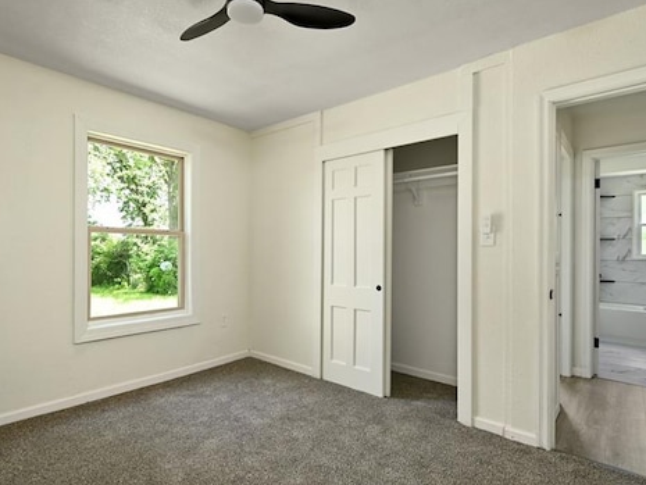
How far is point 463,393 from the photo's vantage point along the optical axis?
112 inches

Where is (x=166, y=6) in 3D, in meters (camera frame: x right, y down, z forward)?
(-0.87, -1.29, 2.07)

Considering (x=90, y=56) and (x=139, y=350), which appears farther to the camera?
(x=139, y=350)

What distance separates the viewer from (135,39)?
2.39 m

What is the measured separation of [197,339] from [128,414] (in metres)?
1.12

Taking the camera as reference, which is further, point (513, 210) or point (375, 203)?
point (375, 203)

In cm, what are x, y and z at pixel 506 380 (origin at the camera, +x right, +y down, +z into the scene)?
(120, 91, 268)

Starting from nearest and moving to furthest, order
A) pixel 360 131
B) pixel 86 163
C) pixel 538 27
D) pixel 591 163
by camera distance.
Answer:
pixel 538 27 → pixel 86 163 → pixel 360 131 → pixel 591 163

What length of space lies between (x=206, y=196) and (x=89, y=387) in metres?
2.02

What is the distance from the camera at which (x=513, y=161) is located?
268 cm

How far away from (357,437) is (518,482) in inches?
36.2

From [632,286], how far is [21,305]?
7673 mm

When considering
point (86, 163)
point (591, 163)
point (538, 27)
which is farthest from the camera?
point (591, 163)

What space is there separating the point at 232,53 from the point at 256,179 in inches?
73.0

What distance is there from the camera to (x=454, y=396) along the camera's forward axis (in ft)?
11.0

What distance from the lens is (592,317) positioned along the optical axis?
4.10m

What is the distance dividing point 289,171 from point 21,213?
2.37m

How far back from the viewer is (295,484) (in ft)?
6.60

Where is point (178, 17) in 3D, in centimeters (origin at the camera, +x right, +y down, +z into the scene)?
(-84, -129, 218)

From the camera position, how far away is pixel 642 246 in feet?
20.4

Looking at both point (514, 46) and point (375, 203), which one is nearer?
point (514, 46)

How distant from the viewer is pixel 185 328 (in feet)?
12.1

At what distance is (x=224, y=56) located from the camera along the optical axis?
2643 millimetres
